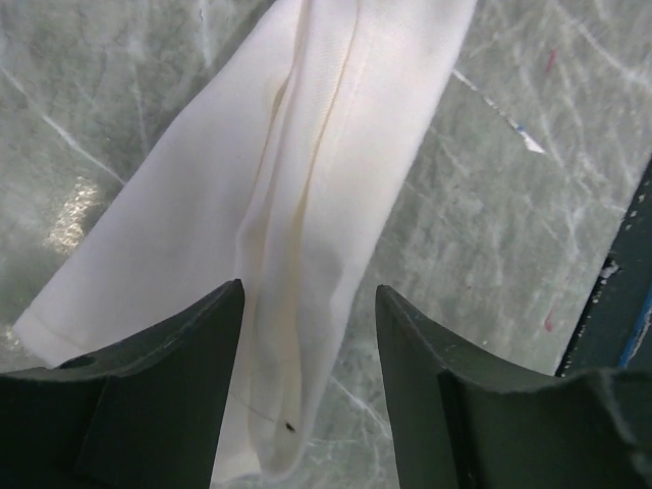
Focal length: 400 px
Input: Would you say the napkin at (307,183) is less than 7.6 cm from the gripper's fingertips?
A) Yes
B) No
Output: A)
